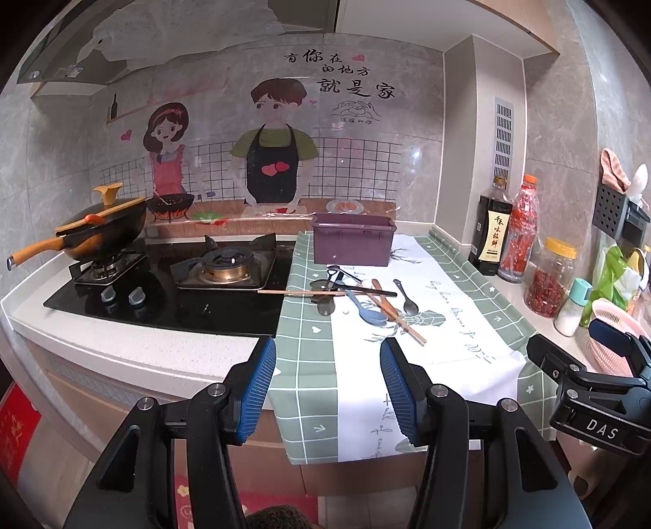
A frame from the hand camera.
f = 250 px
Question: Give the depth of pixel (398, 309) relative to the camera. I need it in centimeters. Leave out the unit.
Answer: 44.4

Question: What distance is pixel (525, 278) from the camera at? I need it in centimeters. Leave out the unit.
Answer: 53.9

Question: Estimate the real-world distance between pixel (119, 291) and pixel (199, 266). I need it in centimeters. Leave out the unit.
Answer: 22.2

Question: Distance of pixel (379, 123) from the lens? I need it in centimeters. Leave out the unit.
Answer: 65.9

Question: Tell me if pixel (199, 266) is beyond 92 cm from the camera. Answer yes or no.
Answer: no

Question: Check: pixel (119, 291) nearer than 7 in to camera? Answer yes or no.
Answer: no

